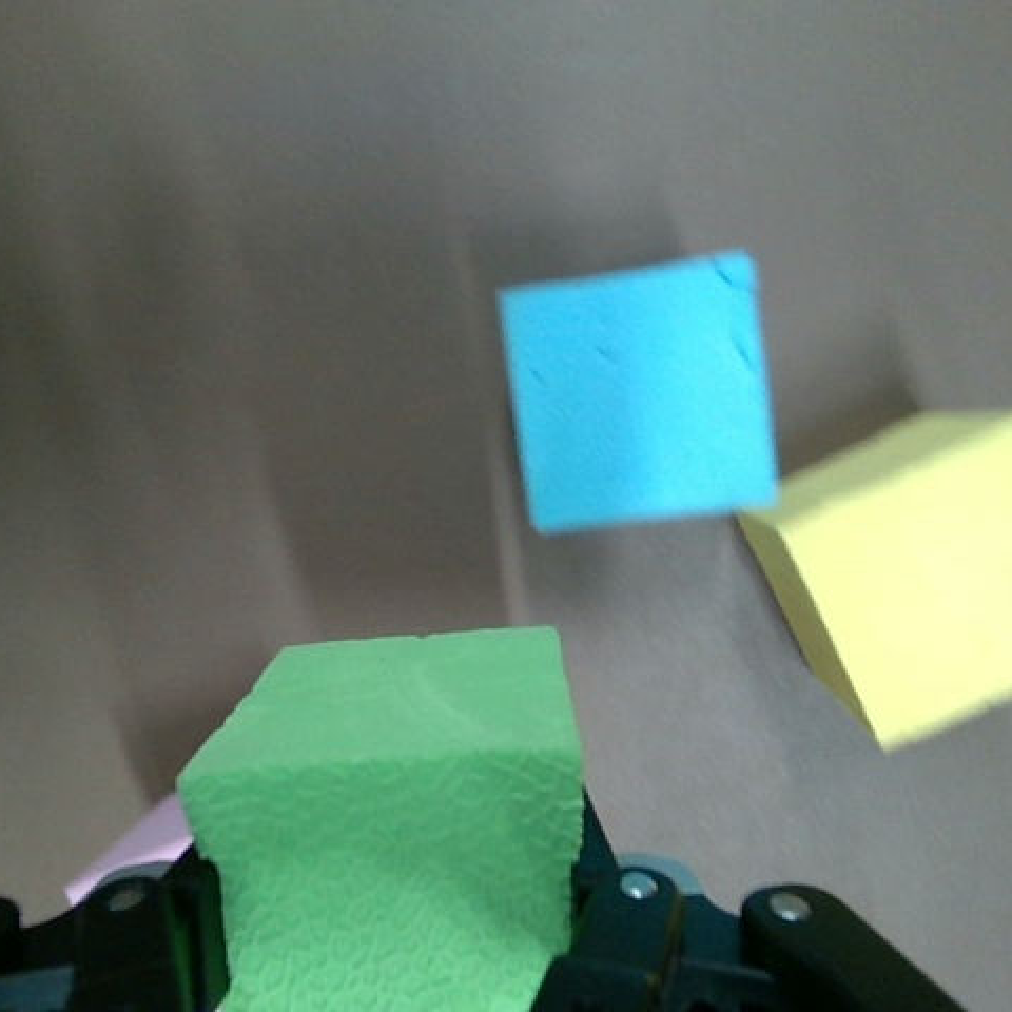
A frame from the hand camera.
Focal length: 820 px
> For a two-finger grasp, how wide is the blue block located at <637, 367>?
0.059 m
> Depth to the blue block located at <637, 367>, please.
0.194 m
